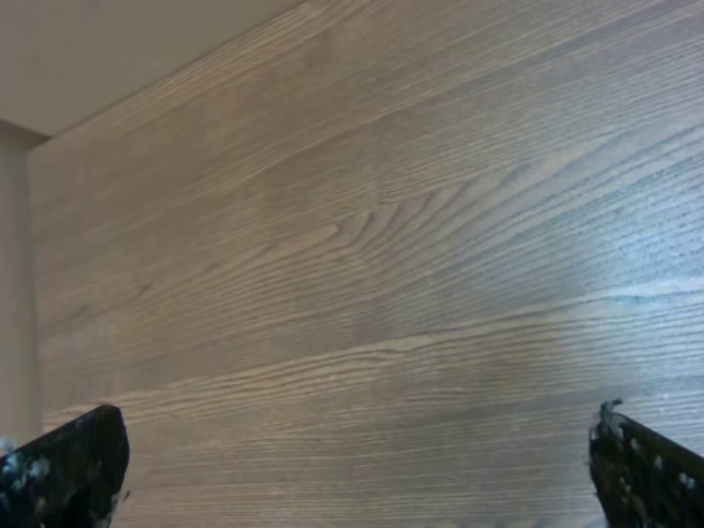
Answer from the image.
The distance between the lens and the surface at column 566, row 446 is 365 mm.
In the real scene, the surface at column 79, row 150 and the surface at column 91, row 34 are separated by 188 mm, point to point.
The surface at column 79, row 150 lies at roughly 659 mm from the camera.
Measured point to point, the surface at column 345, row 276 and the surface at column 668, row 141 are 292 mm apart.
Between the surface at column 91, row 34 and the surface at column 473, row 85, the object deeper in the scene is the surface at column 91, row 34.
